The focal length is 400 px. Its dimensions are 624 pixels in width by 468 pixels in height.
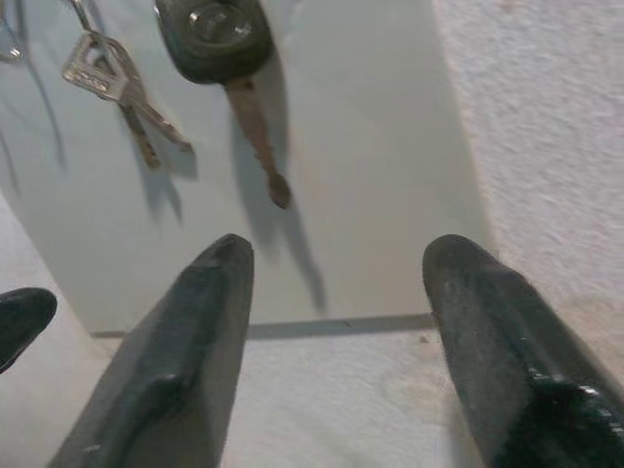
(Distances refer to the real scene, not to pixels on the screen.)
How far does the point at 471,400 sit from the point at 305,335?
0.108 m

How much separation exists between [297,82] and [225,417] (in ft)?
0.313

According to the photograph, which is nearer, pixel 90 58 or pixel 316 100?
pixel 316 100

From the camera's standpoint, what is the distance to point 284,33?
11.8 cm

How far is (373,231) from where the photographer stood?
0.134 m

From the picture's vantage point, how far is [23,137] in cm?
20.8

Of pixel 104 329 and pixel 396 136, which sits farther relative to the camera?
pixel 104 329

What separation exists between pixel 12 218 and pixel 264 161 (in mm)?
213

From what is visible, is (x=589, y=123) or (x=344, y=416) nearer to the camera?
(x=589, y=123)

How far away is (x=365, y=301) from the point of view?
0.151 metres

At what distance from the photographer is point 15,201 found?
0.241m

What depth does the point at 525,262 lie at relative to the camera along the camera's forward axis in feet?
0.391

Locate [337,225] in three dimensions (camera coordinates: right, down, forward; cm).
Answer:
(0.9, -0.1, 13.9)

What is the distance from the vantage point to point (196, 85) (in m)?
0.139

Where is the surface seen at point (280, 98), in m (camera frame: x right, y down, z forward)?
(-0.011, -0.042, 0.127)

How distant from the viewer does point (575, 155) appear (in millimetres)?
104

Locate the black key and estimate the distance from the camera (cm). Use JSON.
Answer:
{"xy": [219, 40], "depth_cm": 11.4}
